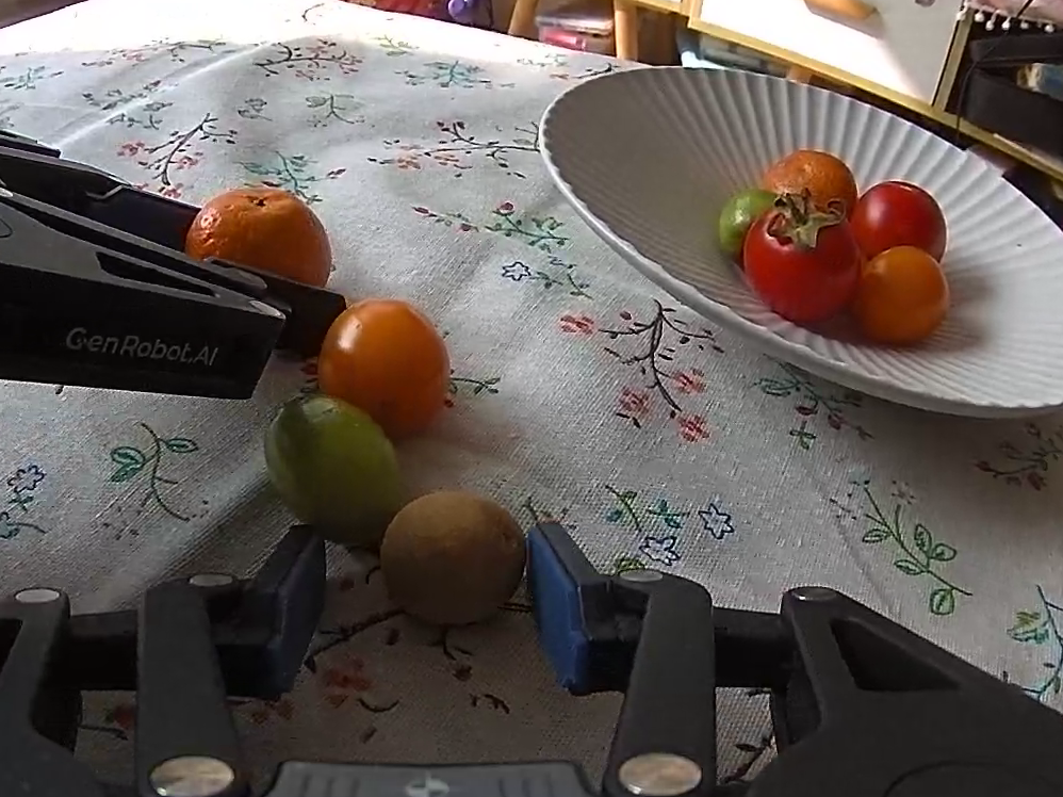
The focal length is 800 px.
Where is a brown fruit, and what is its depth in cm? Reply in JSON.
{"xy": [453, 555], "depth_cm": 14.2}
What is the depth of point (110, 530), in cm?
16.7
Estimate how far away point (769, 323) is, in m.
0.214
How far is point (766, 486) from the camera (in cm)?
18.5
